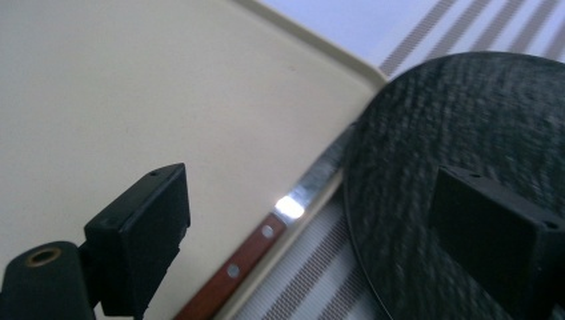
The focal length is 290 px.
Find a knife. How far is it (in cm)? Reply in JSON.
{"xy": [280, 223], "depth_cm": 17.2}
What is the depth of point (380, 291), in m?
0.140
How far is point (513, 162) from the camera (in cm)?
17.5
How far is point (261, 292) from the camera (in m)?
0.159
